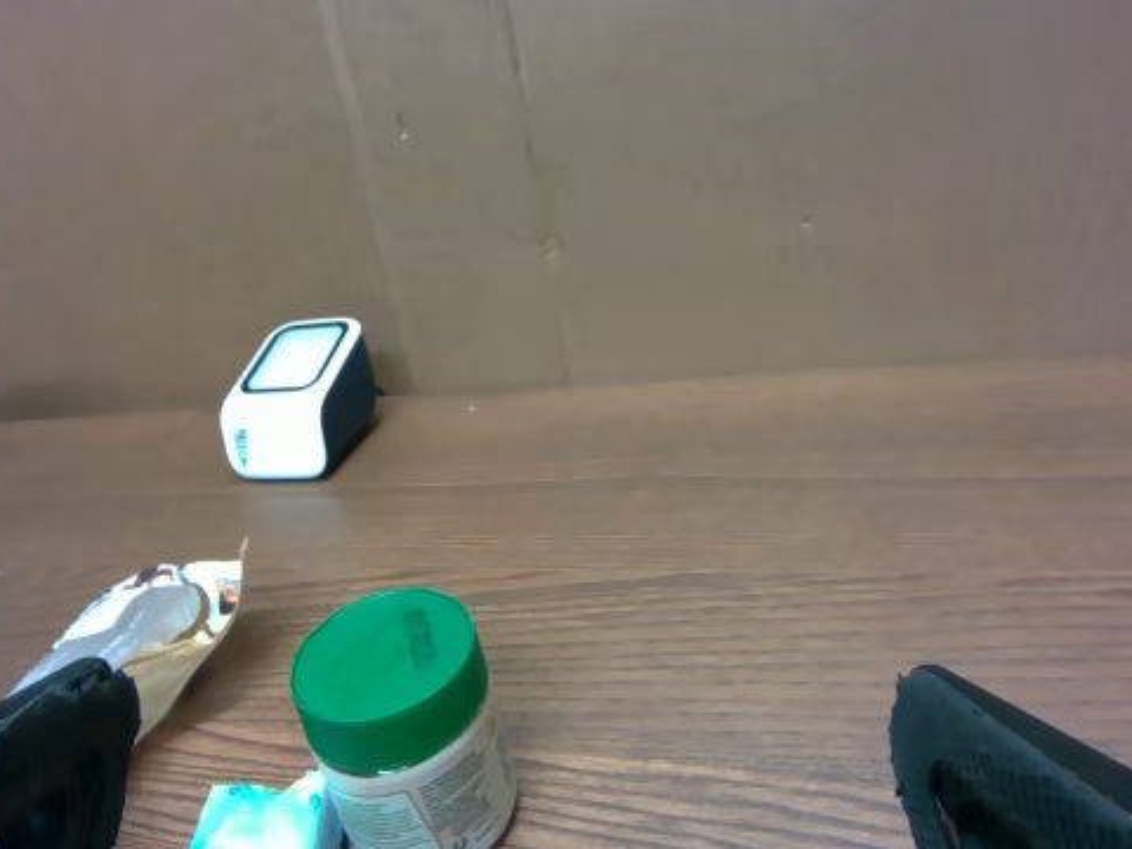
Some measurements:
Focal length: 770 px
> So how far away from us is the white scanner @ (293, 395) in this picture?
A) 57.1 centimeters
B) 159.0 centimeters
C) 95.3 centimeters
A
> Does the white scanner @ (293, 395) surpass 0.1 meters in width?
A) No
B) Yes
B
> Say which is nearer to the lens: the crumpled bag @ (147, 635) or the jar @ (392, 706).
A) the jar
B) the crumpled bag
A
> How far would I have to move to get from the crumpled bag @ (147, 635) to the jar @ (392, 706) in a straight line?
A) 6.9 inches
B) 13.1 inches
A
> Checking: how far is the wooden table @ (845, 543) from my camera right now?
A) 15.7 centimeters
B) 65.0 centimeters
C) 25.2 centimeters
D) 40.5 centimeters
D
